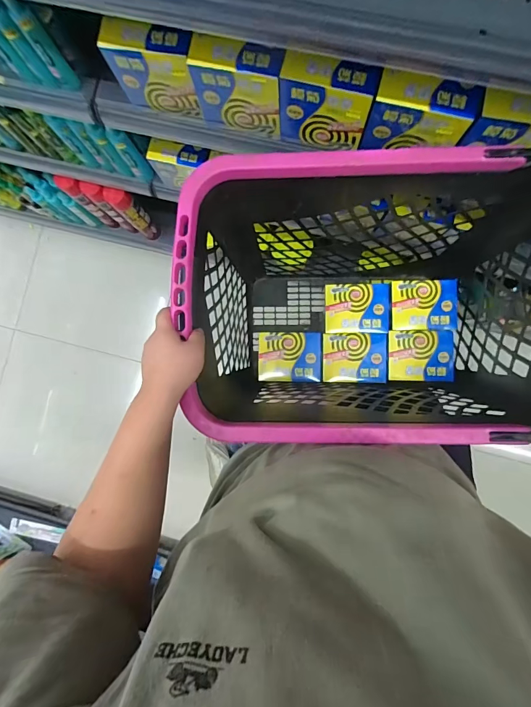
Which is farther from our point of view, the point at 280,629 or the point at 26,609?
the point at 26,609

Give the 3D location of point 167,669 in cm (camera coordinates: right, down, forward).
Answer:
(-4.7, 15.1, 17.1)

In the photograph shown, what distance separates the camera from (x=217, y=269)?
2.000ft

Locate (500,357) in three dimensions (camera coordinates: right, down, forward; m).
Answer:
(0.421, 0.007, 0.642)

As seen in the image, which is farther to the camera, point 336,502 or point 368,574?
point 336,502

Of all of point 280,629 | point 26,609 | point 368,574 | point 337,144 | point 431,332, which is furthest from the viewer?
point 431,332

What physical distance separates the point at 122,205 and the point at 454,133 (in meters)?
0.84

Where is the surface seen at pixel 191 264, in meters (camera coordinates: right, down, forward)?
(-0.100, -0.119, 0.481)

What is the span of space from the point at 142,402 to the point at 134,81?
521mm

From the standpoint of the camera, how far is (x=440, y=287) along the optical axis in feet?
2.44

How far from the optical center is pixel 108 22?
0.50 meters

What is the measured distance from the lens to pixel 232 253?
26.39 inches

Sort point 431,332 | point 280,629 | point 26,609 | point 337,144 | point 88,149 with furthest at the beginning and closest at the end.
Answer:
point 88,149 → point 431,332 → point 337,144 → point 26,609 → point 280,629

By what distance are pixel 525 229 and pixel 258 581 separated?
636 millimetres

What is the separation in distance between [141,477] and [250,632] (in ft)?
0.74

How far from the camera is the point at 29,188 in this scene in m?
1.12

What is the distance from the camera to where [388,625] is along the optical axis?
7.38 inches

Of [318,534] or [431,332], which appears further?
[431,332]

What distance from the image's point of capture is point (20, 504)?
1.34 metres

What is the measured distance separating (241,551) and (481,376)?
0.63 metres

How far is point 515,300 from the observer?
61.2cm

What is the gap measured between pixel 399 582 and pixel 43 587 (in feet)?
0.83

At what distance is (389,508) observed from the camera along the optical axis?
0.881 feet
